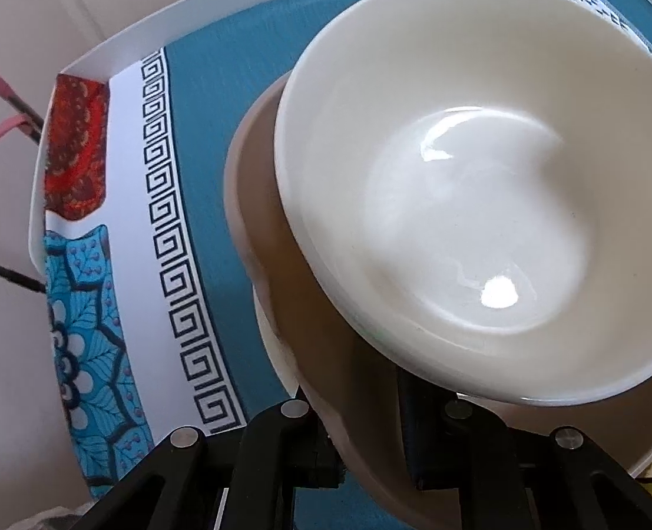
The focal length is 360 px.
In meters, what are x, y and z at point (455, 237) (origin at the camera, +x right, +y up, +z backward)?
(0.040, 0.009, -0.108)

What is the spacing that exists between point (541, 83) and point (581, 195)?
0.04 metres

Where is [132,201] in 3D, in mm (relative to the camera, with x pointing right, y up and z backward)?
(-135, 42, -222)

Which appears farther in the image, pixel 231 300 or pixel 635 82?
pixel 231 300

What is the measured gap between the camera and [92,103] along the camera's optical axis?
25.0 cm

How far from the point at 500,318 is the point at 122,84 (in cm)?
33.6

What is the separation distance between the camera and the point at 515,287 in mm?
102

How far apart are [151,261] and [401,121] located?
174mm

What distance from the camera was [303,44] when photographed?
238 mm

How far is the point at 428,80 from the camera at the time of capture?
0.317 feet

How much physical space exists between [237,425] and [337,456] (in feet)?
0.41

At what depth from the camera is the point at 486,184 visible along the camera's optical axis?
0.11 metres

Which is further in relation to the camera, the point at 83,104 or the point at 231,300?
the point at 83,104

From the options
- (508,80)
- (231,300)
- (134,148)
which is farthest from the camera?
(134,148)

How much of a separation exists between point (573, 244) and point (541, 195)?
0.067 ft

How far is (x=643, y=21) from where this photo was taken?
20.4cm

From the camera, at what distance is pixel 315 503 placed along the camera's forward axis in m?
0.16

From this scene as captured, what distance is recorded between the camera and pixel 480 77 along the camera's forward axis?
0.316ft

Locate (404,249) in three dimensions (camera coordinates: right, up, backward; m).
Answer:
(0.024, 0.005, -0.108)

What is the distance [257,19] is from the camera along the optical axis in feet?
0.84

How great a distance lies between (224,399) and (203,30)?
0.29 m

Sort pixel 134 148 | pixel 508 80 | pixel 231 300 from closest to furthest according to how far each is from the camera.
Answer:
1. pixel 508 80
2. pixel 231 300
3. pixel 134 148
